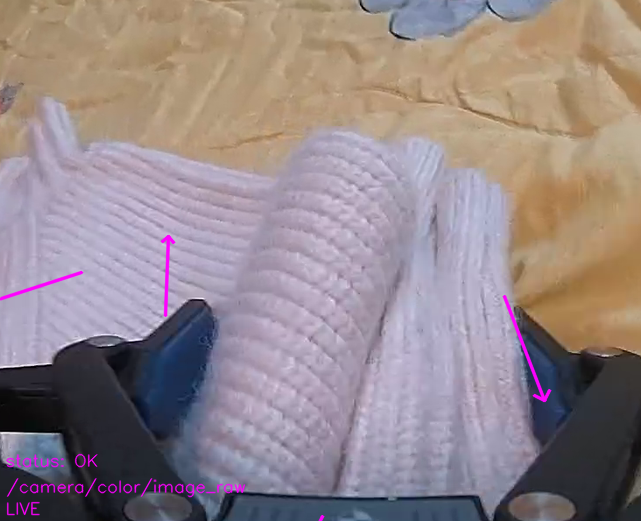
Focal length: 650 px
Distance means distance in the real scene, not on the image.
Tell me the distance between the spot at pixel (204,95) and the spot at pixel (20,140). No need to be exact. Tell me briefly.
Close to 5 inches.
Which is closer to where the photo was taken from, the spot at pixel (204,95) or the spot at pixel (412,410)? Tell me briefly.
That's the spot at pixel (412,410).
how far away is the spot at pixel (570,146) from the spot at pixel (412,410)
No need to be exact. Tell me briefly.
Close to 4 inches.
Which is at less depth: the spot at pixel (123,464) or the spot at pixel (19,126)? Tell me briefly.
The spot at pixel (123,464) is closer.
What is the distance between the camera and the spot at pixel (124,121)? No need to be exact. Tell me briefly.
Estimated at 12 inches.
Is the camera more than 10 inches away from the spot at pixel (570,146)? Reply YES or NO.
NO
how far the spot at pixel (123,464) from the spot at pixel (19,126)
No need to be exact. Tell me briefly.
It comes to 13 inches.
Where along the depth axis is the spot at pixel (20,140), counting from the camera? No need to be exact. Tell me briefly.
The camera is 13 inches from the spot at pixel (20,140).
